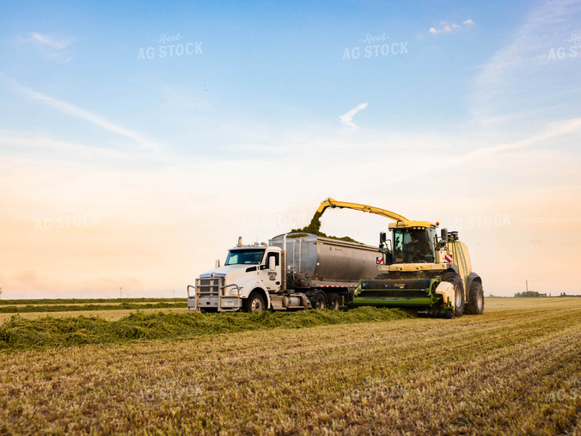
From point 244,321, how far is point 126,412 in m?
10.1

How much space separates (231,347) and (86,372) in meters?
3.09

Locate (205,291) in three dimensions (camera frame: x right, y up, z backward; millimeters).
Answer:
(-3110, -2698, -18308)

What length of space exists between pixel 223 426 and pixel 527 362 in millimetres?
5209

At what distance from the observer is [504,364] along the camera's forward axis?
7369 millimetres

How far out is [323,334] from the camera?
39.6 ft

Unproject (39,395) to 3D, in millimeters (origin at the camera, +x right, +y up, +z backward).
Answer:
(-3030, -2139, -6046)

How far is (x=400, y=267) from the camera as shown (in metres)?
19.8

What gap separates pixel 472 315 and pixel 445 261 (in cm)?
369

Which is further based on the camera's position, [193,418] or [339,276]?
[339,276]

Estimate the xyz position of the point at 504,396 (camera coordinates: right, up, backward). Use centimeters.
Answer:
(237, -197, -542)

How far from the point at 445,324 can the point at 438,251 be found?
563 centimetres

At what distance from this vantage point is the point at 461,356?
8.09 meters

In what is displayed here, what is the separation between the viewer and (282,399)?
539cm

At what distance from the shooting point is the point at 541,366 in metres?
7.17

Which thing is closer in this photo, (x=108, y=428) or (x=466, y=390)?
(x=108, y=428)

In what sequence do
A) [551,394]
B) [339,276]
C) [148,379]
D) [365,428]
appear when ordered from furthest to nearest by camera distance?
[339,276]
[148,379]
[551,394]
[365,428]

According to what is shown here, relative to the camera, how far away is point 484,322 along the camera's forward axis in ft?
50.9

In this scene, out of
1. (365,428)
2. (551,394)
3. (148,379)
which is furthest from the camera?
(148,379)

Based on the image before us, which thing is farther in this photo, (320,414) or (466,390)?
(466,390)

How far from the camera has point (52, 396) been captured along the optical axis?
6.01 metres

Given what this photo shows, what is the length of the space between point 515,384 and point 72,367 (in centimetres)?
646

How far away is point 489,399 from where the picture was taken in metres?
5.31
